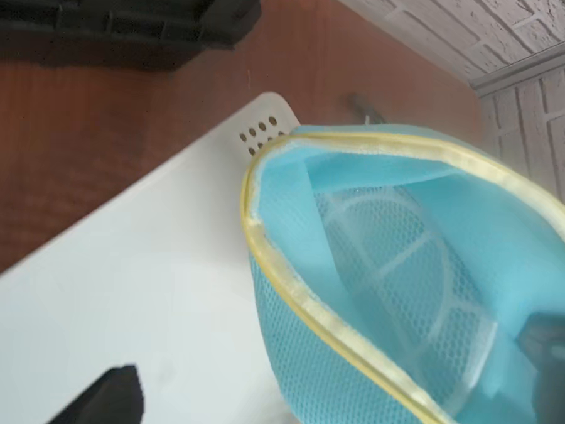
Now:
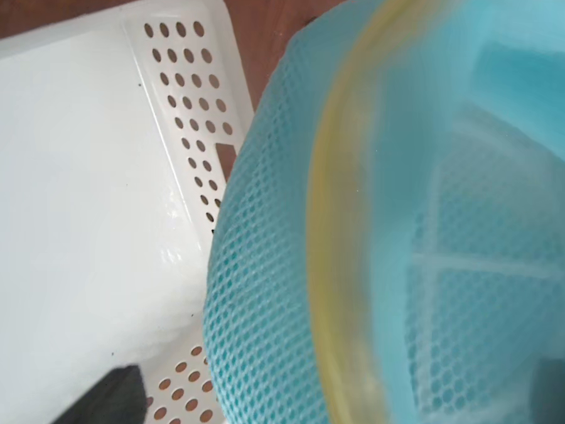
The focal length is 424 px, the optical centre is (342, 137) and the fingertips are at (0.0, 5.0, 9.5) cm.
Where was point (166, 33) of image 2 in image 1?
[253, 133]
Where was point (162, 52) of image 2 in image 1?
[254, 147]
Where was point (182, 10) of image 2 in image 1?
[259, 114]
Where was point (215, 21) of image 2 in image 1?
[281, 111]
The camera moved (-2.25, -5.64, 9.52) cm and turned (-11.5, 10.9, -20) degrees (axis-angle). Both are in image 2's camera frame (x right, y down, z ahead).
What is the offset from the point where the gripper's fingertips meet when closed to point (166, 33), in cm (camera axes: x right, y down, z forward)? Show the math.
Match in image 1: (253, 133)
Lens distortion: small, but non-square pixels can throw off triangulation
Estimated depth ≈ 26.7 cm
Right of the camera ≈ -11.1 cm
Down from the camera ≈ -6.2 cm
From the fingertips = (right, down, depth) - fingertips = (-11.1, -6.2, 26.7) - (0.0, 5.0, 9.5) = (-11.1, -11.2, 17.2) cm
Between the fingers? no
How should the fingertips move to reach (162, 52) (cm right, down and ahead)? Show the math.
Match in image 1: (254, 147)
Lens distortion: small, but non-square pixels can throw off triangulation
Estimated depth ≈ 26.4 cm
Right of the camera ≈ -11.2 cm
Down from the camera ≈ -5.0 cm
From the fingertips = (right, down, depth) - fingertips = (-11.2, -5.0, 26.4) - (0.0, 5.0, 9.5) = (-11.2, -10.0, 16.9) cm
Between the fingers? no
